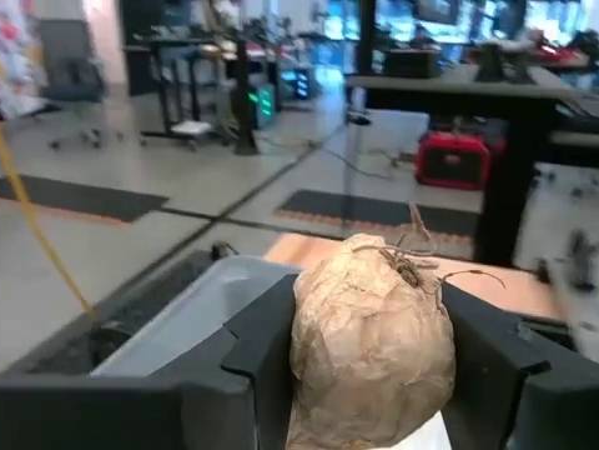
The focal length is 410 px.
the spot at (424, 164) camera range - 279cm
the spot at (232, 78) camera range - 370cm
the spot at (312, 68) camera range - 492cm
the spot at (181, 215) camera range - 257cm
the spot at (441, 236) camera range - 213cm
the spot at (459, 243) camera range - 206cm
